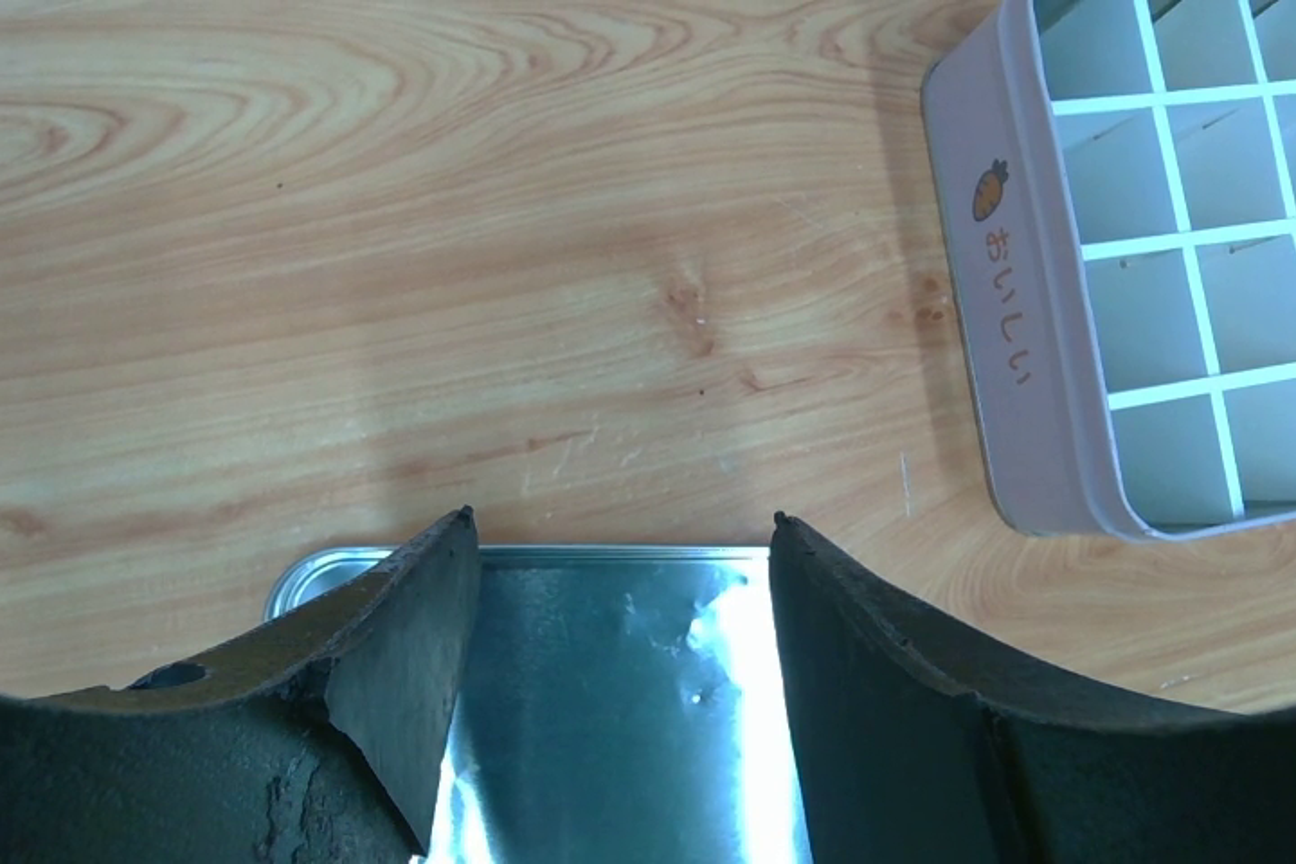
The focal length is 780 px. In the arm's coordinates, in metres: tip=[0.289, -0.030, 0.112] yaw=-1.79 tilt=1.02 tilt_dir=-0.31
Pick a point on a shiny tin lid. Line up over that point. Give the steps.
Shiny tin lid: at (611, 686)
Spot straight below the gripper: (575, 533)
Error right in the image ≈ 0.012 m
Error up in the image ≈ -0.048 m
Image right, in the arm's axes = (cos(yaw), sin(yaw)) = (cos(-1.79), sin(-1.79)) = (-0.217, -0.976)
Image up, in the arm's axes = (-sin(yaw), cos(yaw)) = (0.976, -0.217)
Move = error right × image right + error up × image up = 0.012 × (-0.217, -0.976) + (-0.048) × (0.976, -0.217) = (-0.049, -0.001) m
New position = tip + move = (0.289, -0.030) + (-0.049, -0.001) = (0.240, -0.031) m
Distance to move = √((-0.049)² + (-0.001)²) = 0.049 m
Already lined up (within 0.02 m)? 0.049 ≥ 0.02, so no
